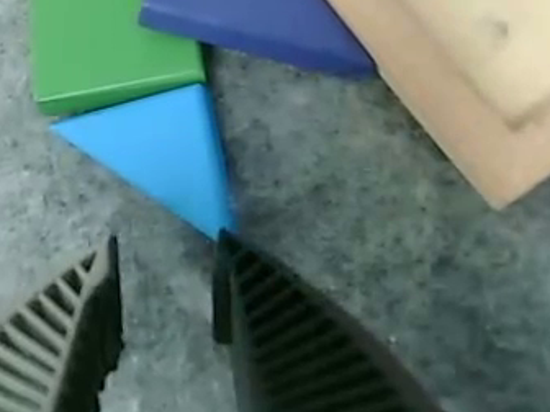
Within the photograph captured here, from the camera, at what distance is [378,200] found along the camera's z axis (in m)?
0.139

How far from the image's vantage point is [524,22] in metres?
0.140

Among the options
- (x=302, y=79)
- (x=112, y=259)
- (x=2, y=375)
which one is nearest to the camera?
(x=2, y=375)

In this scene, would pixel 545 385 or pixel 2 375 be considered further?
pixel 545 385

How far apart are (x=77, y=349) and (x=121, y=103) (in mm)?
56

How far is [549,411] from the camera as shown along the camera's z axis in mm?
134

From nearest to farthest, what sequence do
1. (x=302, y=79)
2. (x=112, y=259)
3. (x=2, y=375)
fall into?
1. (x=2, y=375)
2. (x=112, y=259)
3. (x=302, y=79)

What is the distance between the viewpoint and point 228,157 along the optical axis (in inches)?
5.61

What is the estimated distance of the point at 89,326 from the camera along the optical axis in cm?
10.5

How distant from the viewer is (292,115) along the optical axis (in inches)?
5.62

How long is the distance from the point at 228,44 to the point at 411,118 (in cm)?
3.6

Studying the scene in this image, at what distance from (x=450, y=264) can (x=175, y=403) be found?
55mm

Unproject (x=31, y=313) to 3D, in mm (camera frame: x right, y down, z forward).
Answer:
(-35, 16, 106)

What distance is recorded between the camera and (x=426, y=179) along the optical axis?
0.458ft

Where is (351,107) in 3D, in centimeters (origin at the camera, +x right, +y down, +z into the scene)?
(1.4, -1.9, 14.2)

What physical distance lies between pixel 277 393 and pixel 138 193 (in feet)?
0.203

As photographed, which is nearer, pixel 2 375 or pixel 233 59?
pixel 2 375

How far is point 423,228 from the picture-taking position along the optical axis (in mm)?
138

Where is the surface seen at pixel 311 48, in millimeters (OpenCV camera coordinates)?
(7, -29, 135)

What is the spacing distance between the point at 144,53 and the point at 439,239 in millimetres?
63

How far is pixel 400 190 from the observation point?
0.139 m

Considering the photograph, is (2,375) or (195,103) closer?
(2,375)
